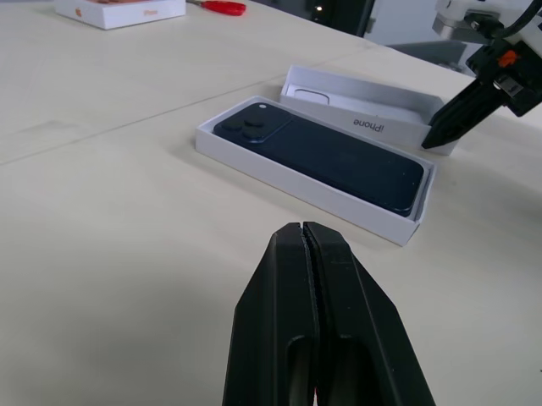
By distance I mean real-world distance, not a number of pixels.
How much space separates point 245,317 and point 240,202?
6.93 inches

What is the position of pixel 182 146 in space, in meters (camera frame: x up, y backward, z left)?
(0.048, -0.280, 0.074)

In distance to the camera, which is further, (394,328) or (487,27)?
(487,27)

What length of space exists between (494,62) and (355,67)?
1.000 ft

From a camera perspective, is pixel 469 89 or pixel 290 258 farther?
pixel 469 89

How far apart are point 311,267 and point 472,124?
30.9cm

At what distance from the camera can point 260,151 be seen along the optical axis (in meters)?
0.24

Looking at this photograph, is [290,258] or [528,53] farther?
[528,53]

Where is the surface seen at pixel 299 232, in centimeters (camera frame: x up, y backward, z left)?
(-0.7, -8.7, -0.7)

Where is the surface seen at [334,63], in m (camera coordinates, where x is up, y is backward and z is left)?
(0.232, -0.547, -0.103)

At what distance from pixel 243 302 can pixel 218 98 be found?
326 mm

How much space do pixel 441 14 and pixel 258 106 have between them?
17.0 centimetres

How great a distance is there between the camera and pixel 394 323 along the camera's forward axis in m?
0.06

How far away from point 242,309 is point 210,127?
22.2cm

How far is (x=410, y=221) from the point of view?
212mm

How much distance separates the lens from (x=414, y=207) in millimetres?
232

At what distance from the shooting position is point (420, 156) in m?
0.34

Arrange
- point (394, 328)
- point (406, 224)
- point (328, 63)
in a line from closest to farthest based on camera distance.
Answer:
point (394, 328)
point (406, 224)
point (328, 63)

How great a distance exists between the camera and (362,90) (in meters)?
0.40

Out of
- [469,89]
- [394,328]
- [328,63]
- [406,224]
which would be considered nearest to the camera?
[394,328]

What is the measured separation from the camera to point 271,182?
0.831 ft

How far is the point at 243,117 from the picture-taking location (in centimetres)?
27.7

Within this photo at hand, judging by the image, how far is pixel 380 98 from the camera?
1.325 ft
